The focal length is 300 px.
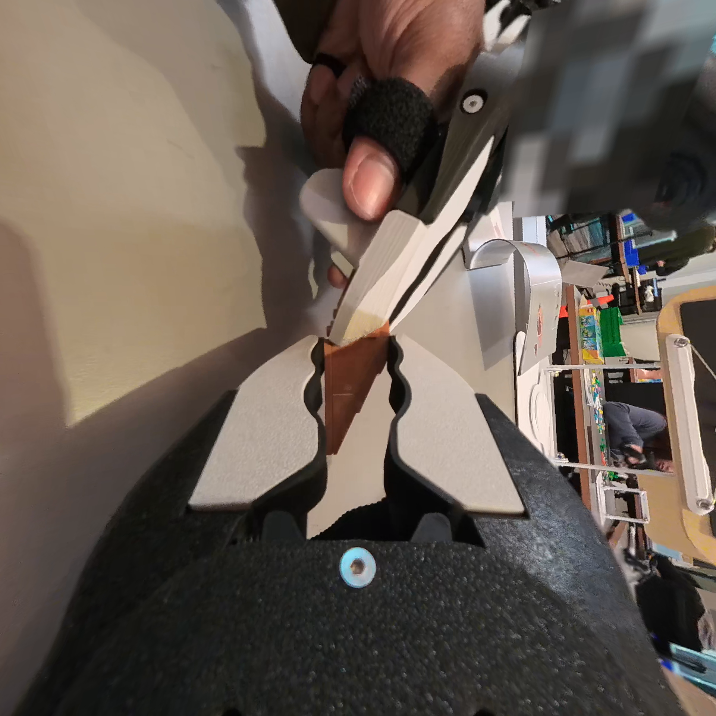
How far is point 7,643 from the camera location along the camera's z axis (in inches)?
3.45

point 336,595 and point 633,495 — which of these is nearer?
point 336,595

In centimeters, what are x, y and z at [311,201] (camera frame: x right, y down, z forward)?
(-1.9, -6.5, 12.4)

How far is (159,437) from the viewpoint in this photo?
0.390 feet

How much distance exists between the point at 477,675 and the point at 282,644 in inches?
1.04

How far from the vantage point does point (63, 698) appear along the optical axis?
39 millimetres

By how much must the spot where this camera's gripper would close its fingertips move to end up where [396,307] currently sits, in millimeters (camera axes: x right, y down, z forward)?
(19, -16, 1)

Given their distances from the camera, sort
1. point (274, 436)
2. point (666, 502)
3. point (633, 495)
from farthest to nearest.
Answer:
point (633, 495), point (666, 502), point (274, 436)

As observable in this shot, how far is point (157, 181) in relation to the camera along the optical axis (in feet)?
0.413

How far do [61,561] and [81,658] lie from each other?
8.2 centimetres

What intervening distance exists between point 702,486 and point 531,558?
47.9cm

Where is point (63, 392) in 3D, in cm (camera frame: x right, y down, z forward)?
(-9.9, 1.1, 10.1)

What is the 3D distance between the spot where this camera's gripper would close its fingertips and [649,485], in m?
1.878

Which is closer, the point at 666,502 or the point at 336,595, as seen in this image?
the point at 336,595

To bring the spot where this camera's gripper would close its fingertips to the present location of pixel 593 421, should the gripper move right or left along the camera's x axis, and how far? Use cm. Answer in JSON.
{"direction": "right", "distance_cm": 118.1}

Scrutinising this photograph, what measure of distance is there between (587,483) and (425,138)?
5.566ft

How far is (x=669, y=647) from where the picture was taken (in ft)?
7.554

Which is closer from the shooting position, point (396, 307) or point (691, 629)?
point (396, 307)

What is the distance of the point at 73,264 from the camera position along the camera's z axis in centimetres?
10.5

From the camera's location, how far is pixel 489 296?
37.0 centimetres

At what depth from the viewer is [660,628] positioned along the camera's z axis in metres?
2.324

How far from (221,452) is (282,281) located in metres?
0.113

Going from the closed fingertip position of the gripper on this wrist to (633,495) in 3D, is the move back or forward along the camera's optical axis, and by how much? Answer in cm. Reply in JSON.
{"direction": "forward", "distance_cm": 146.2}

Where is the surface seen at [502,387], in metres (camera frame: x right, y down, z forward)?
(0.179, 0.036, 0.374)

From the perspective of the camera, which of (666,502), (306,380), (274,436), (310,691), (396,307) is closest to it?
(310,691)

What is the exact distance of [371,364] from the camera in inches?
5.18
